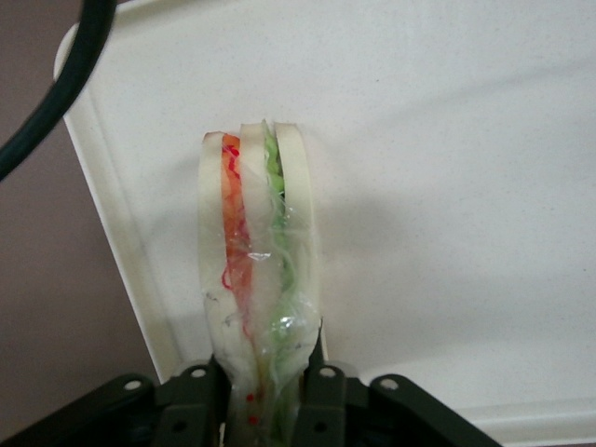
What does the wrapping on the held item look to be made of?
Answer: clear plastic film
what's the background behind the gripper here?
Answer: an off-white tray on a brownish surface
From the camera's point of view, is the spot at pixel [29, 245] or the sandwich seen at [257, 271] farther away?
Answer: The spot at pixel [29, 245] is further away.
I'd like the distance from the camera to the spot at pixel [74, 376]. I need it in cm.
Answer: Approximately 24.6 cm.
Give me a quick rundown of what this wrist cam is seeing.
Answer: A black two-fingered gripper at the bottom of the frame is around a clear-wrapped sandwich with red and green fillings between white layers. Behind it is a large, otherwise empty off-white tray with a raised rim. A dark cable or tube curves through the top left corner, over a brownish surface.
Kindly provide the distance between the sandwich seen at [257, 271] and the spot at pixel [515, 120]. I need it in cm.
Answer: My estimate is 14.0 cm.
